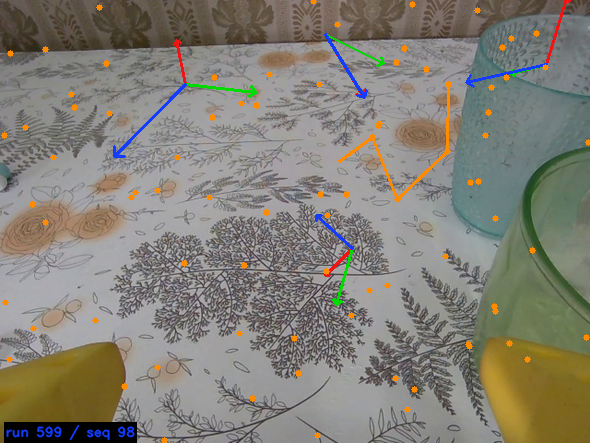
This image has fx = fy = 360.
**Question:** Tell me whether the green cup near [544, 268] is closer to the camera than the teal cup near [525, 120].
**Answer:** yes

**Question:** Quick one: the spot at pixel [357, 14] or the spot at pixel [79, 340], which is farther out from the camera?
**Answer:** the spot at pixel [357, 14]

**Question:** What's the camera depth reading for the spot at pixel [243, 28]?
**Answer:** 409 mm

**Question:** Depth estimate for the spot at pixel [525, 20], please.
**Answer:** 173 mm

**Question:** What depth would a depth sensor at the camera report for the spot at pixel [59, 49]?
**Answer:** 441 mm

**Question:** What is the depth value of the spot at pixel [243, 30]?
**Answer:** 411 mm

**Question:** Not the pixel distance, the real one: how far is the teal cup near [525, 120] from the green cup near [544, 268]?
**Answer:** 85 mm

